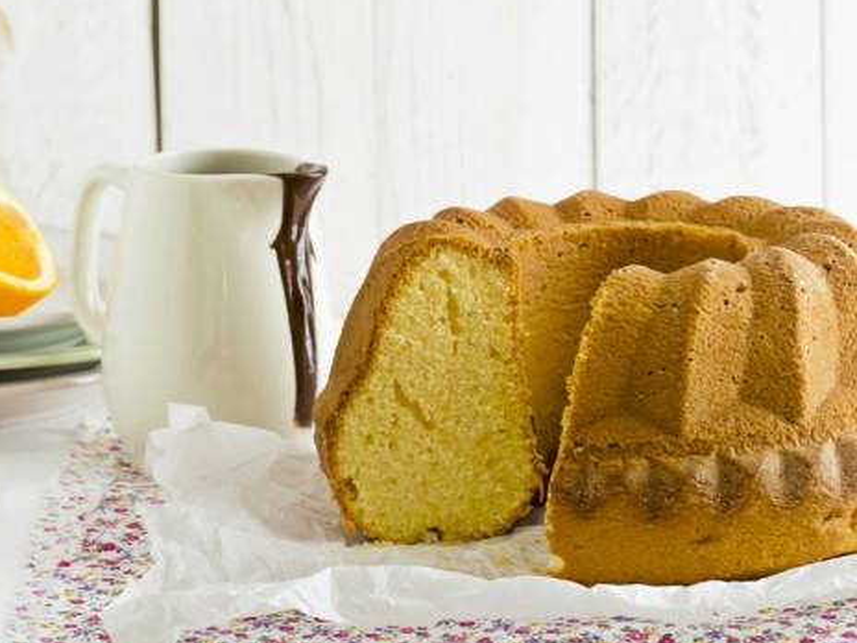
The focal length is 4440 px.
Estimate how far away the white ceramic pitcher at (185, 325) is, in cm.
205.2
